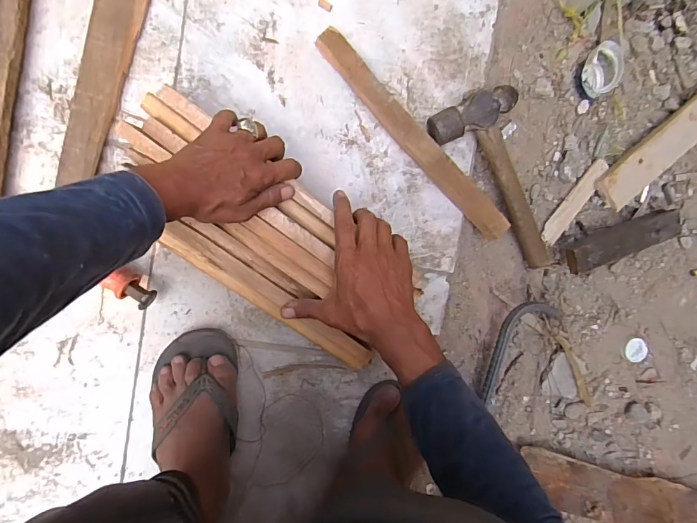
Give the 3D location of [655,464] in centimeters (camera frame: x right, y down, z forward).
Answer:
(51.2, 33.8, 66.5)

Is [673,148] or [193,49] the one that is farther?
[673,148]

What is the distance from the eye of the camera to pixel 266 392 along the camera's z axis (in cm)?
52.3

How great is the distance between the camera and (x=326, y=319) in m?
0.431

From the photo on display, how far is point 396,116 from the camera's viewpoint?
19.91 inches

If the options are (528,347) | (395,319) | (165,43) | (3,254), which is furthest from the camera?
(528,347)

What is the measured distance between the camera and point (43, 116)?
1.571 feet

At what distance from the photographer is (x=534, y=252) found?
1.838ft

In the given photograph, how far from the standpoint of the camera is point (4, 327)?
25.0 centimetres

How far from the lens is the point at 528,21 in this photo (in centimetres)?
55.9

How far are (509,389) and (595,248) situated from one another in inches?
9.50

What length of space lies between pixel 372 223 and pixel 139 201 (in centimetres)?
22.5

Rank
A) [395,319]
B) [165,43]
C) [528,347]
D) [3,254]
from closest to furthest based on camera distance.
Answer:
[3,254]
[395,319]
[165,43]
[528,347]

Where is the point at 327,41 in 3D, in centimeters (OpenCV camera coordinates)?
(-2.4, -26.4, 49.0)

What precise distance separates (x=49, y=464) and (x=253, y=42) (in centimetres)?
56.9

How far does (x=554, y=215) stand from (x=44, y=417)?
738 millimetres

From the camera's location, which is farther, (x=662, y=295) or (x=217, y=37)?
(x=662, y=295)

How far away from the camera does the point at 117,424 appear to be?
51.0cm

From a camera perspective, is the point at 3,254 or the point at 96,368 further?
the point at 96,368

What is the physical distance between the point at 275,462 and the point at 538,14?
2.321ft

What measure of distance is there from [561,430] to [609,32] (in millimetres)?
615

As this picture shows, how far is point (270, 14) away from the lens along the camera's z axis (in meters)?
0.499

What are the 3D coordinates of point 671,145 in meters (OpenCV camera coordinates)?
(0.502, -0.180, 0.621)
